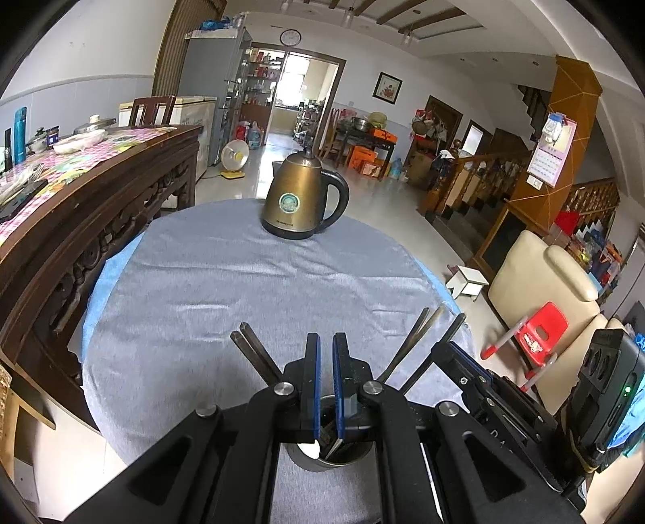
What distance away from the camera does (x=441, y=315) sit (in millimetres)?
560

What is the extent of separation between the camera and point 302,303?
0.473 meters

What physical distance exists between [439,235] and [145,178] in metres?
2.995

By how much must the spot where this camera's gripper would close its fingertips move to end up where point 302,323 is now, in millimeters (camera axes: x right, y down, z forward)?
(-35, 48, 306)

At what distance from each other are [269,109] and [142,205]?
4.287 metres

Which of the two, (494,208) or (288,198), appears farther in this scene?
(494,208)

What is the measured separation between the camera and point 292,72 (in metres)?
3.489

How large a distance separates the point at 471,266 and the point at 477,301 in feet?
1.717

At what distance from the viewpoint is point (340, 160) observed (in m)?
4.048

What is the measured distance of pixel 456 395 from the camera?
0.386m

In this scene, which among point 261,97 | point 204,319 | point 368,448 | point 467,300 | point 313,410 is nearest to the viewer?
point 313,410

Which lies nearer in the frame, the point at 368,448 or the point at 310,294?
the point at 368,448

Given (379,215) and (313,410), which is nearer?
(313,410)

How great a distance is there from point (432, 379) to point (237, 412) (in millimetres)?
440

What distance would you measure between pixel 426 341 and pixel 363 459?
0.959 ft

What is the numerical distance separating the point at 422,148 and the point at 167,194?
5168 mm

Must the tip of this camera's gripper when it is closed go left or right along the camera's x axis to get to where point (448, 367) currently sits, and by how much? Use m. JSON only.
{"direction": "right", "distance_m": 0.091}

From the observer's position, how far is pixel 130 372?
10.20 inches

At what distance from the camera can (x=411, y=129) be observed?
4.149 meters

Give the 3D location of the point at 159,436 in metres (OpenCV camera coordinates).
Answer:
(-0.206, 0.202, 0.214)

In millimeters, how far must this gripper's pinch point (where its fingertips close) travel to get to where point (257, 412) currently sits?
69

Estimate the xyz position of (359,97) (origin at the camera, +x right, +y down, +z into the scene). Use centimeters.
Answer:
(70.3, -334.5, 369.3)

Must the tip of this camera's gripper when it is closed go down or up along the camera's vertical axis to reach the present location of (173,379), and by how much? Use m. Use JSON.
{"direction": "down", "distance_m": 0.110}

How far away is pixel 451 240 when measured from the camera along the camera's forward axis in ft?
8.718

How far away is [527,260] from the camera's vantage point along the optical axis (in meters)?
1.396

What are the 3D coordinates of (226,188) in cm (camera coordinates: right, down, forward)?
(-93.6, -86.6, 219.1)

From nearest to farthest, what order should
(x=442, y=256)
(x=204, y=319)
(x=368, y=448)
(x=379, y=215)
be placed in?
(x=368, y=448) → (x=204, y=319) → (x=442, y=256) → (x=379, y=215)
